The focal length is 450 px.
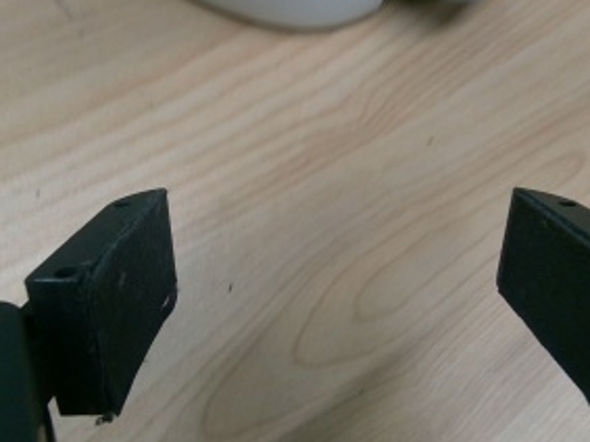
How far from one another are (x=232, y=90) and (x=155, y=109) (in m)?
0.029

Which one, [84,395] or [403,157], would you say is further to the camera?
[403,157]

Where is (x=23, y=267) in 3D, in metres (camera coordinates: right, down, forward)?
(-0.080, 0.014, 0.134)

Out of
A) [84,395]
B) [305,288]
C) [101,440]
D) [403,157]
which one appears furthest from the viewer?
[403,157]

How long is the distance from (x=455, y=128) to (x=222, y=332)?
0.360 ft

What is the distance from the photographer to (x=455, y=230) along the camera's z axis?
0.146 meters

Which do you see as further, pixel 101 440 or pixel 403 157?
pixel 403 157

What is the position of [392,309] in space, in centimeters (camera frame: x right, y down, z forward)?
(2.9, 2.6, 13.3)

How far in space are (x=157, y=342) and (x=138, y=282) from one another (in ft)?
0.154

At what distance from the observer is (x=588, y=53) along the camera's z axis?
187 millimetres

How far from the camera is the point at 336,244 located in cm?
14.2

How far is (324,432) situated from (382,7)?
0.168 m

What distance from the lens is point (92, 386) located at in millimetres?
73

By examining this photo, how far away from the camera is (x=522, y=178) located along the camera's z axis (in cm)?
15.6

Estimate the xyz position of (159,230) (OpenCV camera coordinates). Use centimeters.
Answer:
(-2.9, 0.2, 9.6)

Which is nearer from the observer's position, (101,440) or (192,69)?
(101,440)

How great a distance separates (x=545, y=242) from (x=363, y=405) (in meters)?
0.064

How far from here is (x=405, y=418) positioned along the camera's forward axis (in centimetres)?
11.9

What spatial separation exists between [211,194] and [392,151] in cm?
6.5

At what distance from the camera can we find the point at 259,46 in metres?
0.180

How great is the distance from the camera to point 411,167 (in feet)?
0.513

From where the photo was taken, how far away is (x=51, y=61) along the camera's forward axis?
0.172 metres

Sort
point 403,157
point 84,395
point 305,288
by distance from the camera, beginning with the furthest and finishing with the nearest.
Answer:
point 403,157 > point 305,288 > point 84,395
